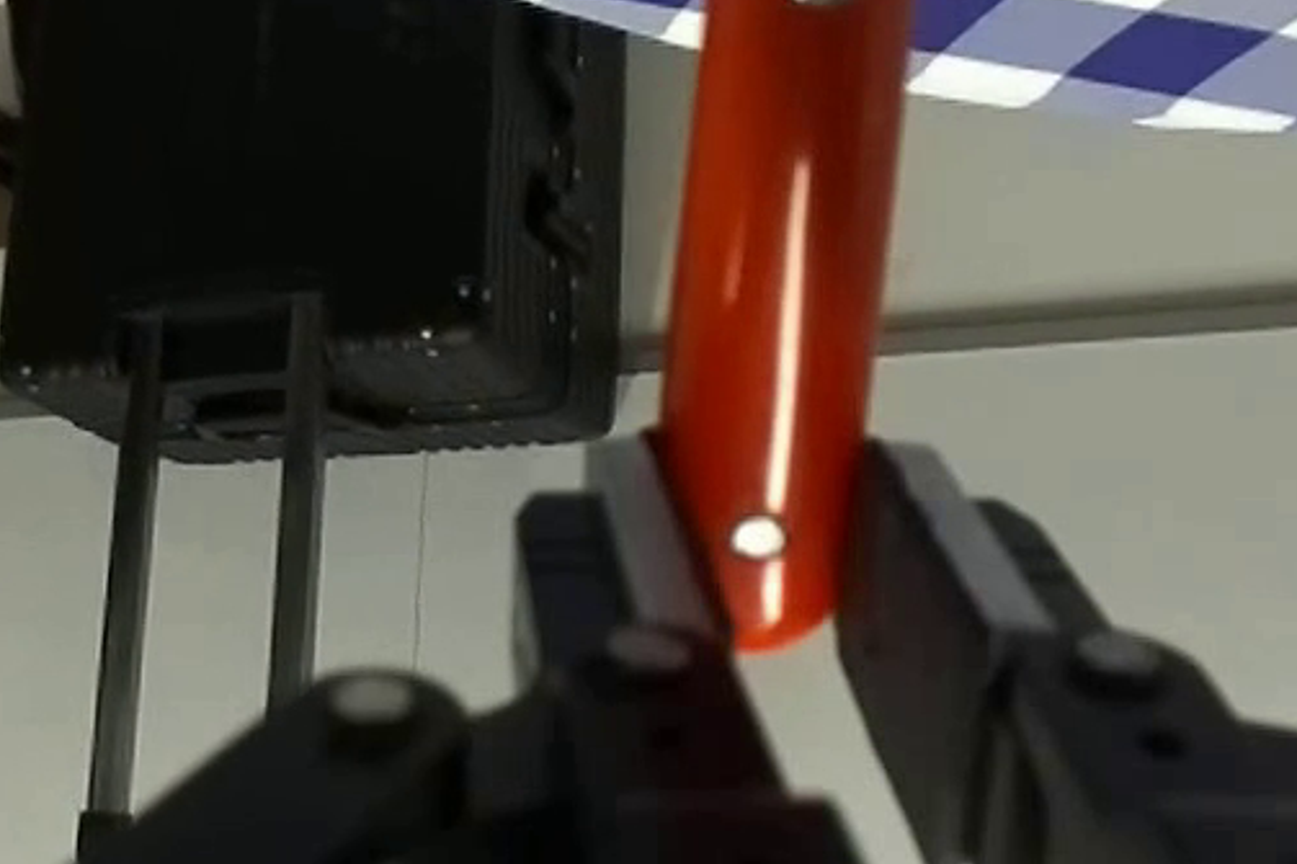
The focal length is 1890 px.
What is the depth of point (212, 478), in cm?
157.7
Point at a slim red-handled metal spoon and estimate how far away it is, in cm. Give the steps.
Location: (810, 125)
Edge pixels: (705, 22), (910, 45)
Size in pixels = √((910 - 705)² + (45 - 22)²) = 206 px
Real size ≈ 1.6 cm
Distance = focal length · real size / size in pixels = 1890 · 1.6 / 206 = 14.7 cm
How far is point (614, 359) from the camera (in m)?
1.42
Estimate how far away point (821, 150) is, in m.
0.15
